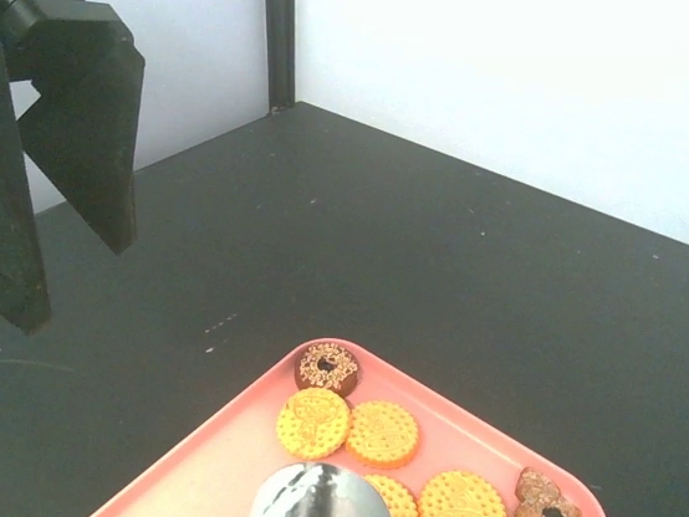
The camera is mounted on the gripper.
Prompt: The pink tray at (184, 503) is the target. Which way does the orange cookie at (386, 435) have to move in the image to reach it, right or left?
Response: left

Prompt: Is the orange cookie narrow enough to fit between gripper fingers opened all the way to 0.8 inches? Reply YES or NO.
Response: NO

